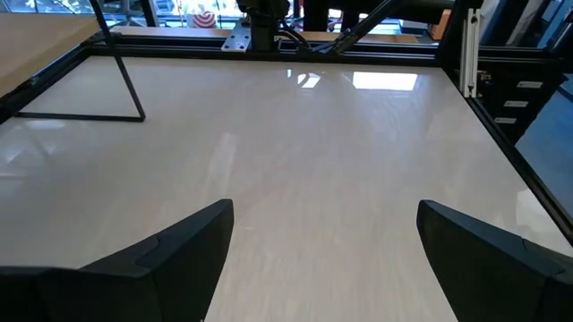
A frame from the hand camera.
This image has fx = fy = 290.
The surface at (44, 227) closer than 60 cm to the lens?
yes
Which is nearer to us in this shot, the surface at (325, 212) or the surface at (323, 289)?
the surface at (323, 289)
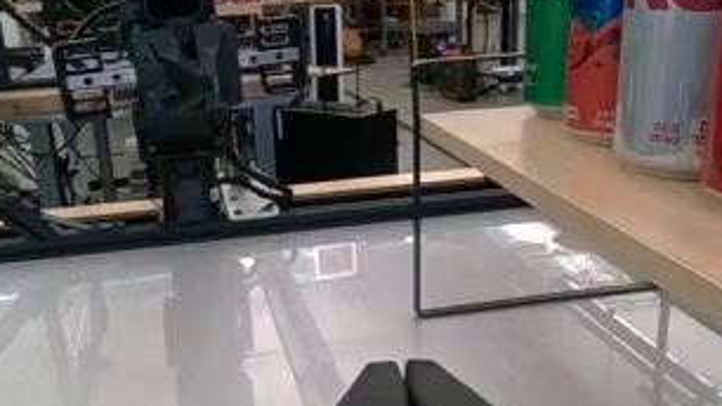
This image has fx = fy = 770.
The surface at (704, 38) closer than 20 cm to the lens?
no
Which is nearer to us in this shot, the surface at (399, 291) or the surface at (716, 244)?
the surface at (716, 244)
